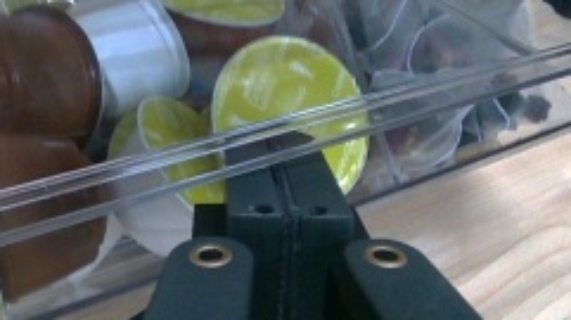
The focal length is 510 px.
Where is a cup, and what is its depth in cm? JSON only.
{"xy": [122, 15], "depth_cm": 16.7}
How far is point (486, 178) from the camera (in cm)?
29.2
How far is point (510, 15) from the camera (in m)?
0.240
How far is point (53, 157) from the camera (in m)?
0.139
